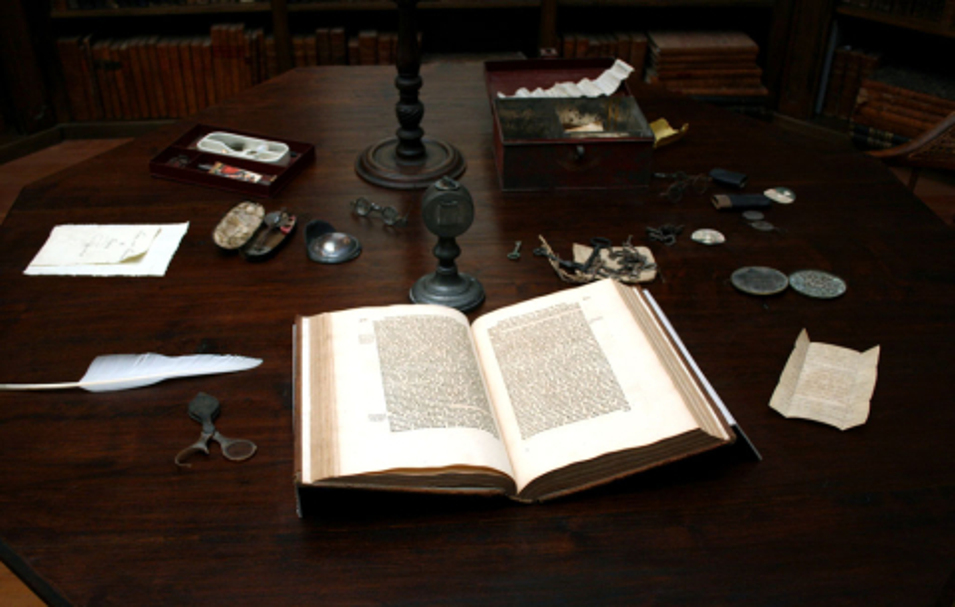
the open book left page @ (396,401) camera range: 1.2 metres.
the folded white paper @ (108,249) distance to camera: 1.5 metres.
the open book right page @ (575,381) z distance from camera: 1.3 metres.
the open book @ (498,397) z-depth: 1.3 metres.
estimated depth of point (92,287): 1.5 metres.
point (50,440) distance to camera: 1.2 metres.
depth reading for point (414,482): 1.1 metres.
